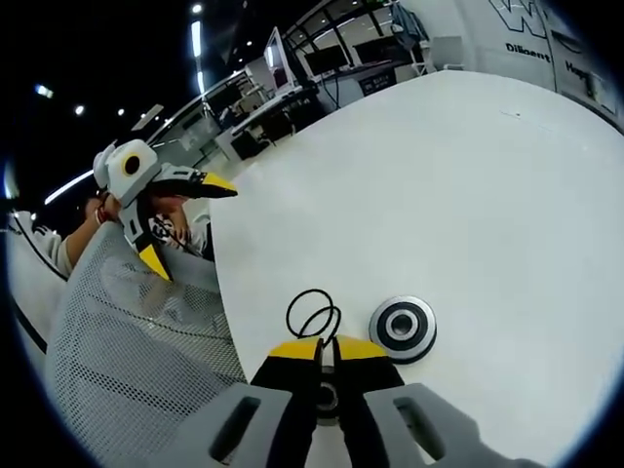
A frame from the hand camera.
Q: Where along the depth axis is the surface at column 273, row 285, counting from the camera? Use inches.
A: Its depth is about 7.9 in.
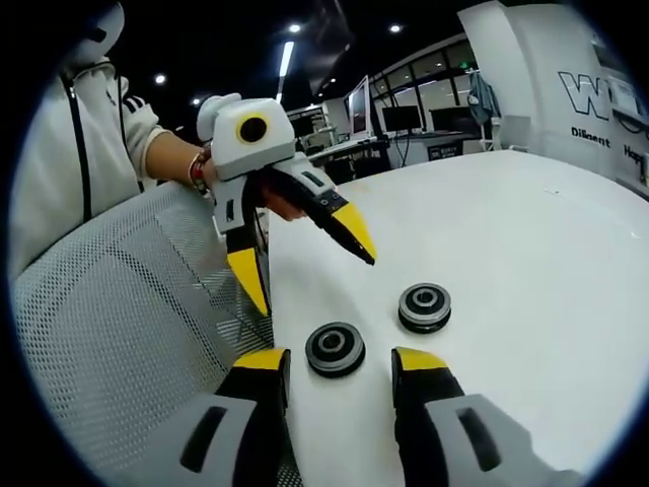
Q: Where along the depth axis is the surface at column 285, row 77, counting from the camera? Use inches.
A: Its depth is about 122.6 in.
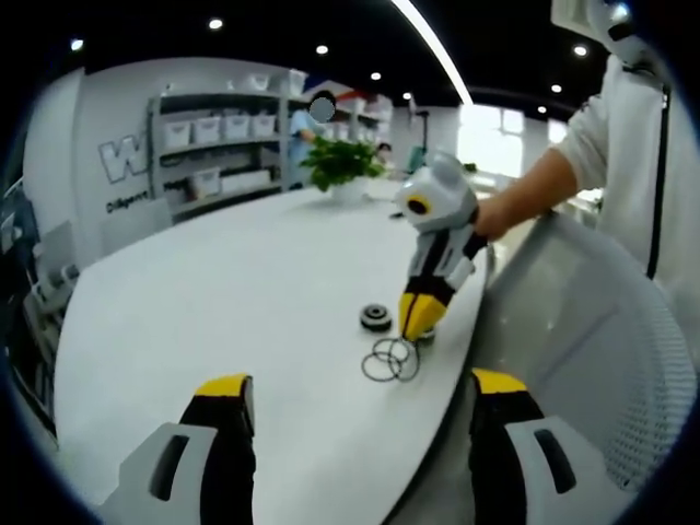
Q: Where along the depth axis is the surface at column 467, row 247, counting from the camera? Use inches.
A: Its depth is about 8.3 in.
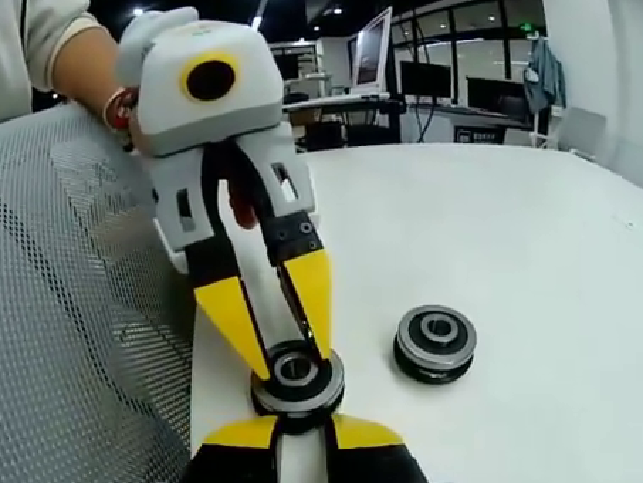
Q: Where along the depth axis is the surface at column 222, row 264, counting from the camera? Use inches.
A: Its depth is about 4.9 in.
